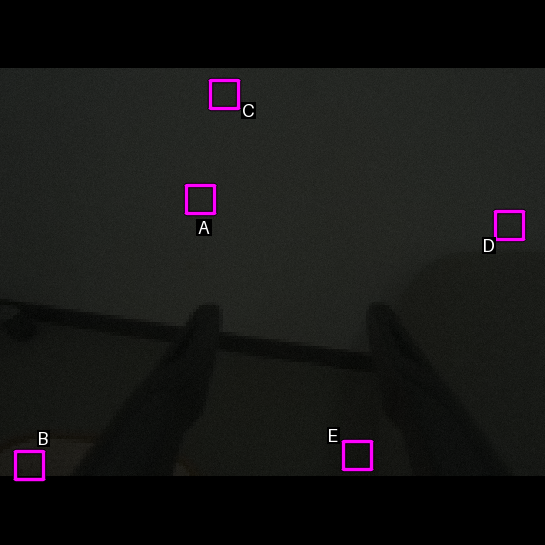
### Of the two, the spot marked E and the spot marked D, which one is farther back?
The spot marked E, I'd say.

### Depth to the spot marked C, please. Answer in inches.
Approximately 20.4 in.

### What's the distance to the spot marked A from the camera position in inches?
24.1 in, roughly.

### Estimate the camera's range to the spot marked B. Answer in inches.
Its depth is about 19.3 in.

